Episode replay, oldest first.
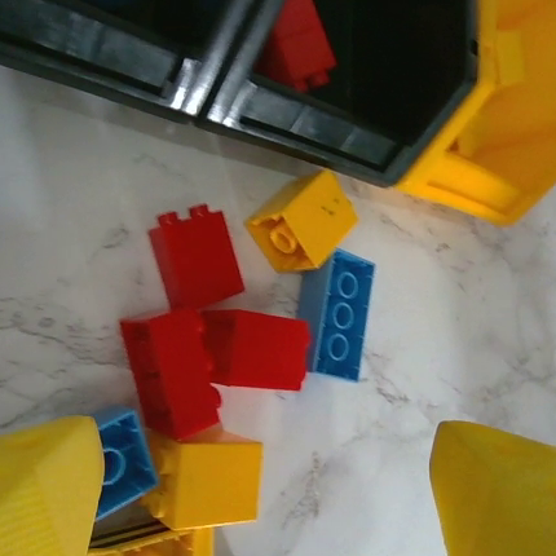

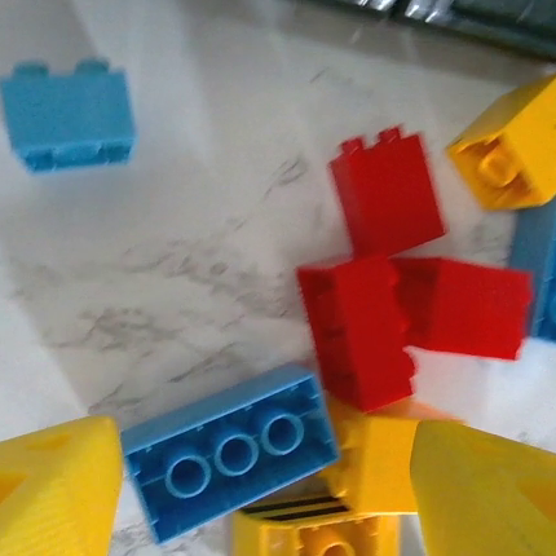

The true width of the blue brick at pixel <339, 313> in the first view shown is 3.7 centimeters.
